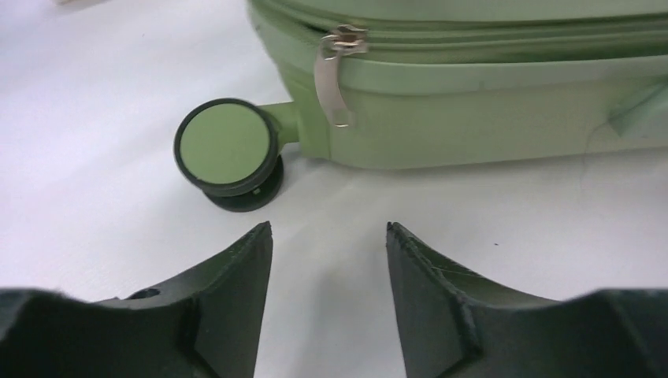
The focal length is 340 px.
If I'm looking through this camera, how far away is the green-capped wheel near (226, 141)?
From the lens, the green-capped wheel near (226, 141) is about 18.2 cm away.

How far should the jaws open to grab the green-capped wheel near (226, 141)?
The span of the green-capped wheel near (226, 141) from edge to edge is 6.9 cm.

